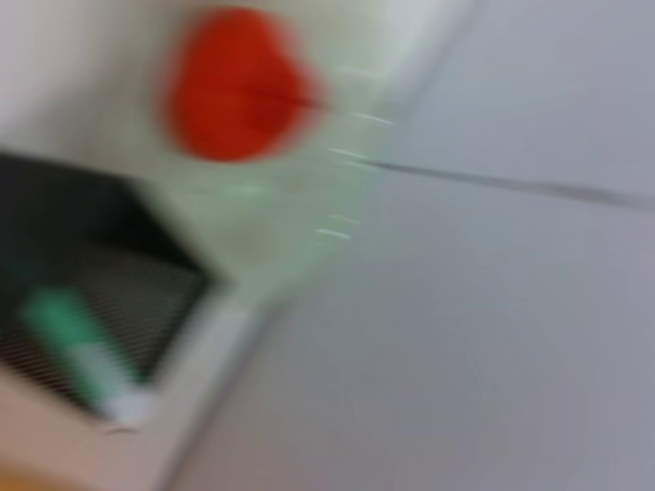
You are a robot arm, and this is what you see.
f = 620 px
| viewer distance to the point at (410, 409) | 0.388 meters |
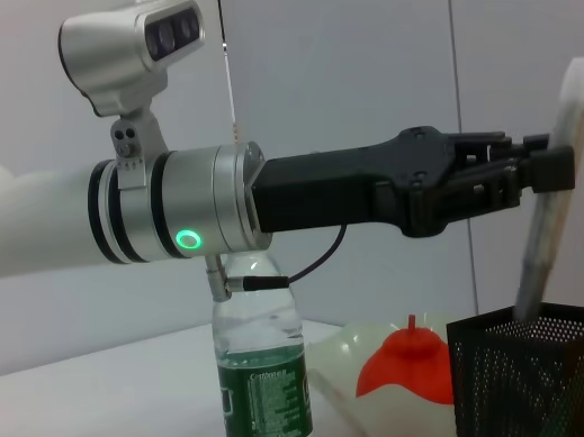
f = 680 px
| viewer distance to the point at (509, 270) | 0.637 meters |
